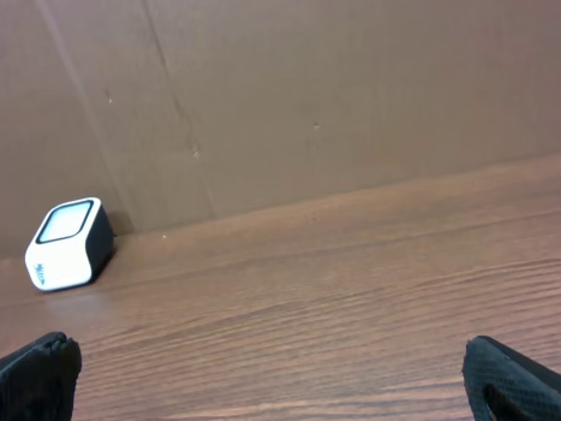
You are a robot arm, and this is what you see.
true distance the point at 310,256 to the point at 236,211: 8.4 in
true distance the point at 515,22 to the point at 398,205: 11.5 in
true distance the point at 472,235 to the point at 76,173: 23.5 in
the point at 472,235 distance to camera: 17.7 in
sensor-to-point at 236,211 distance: 26.0 in
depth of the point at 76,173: 25.2 in
